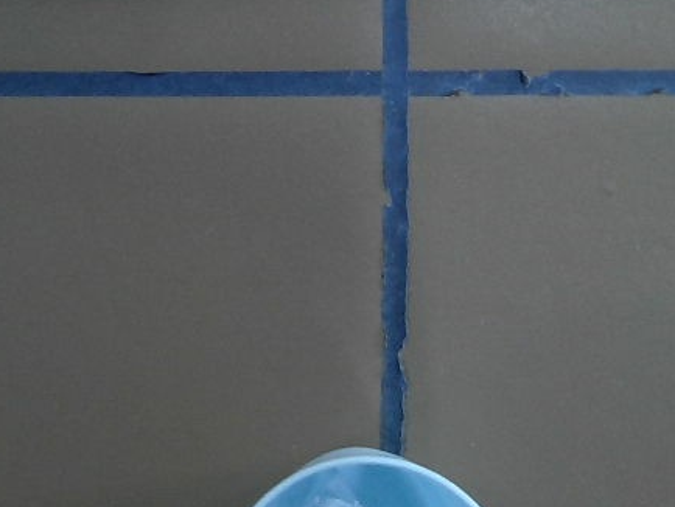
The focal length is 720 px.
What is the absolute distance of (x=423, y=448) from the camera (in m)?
0.262

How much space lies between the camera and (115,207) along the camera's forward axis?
271mm

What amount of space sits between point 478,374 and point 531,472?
0.040 meters

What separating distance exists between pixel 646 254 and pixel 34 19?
249mm

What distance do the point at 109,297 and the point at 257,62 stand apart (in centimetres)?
10.6

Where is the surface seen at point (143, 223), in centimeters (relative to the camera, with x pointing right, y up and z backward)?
(-7.3, 1.2, -27.1)

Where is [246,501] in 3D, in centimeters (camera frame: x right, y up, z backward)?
(-3.3, -9.1, -26.0)

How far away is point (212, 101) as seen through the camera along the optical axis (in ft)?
0.905

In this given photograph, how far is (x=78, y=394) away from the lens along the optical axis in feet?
0.864

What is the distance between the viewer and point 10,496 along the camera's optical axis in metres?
0.259

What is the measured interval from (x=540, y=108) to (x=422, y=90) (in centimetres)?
4.5

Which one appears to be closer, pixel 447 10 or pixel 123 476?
pixel 123 476

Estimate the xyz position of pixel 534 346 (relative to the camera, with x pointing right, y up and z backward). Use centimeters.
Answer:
(7.2, -3.4, -26.7)

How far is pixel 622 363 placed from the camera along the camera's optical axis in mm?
266

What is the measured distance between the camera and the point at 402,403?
0.865 ft

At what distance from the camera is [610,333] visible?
26.7cm

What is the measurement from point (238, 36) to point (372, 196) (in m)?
0.080

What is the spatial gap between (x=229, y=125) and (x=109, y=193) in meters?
0.053

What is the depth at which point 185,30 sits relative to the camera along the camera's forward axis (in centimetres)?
27.9
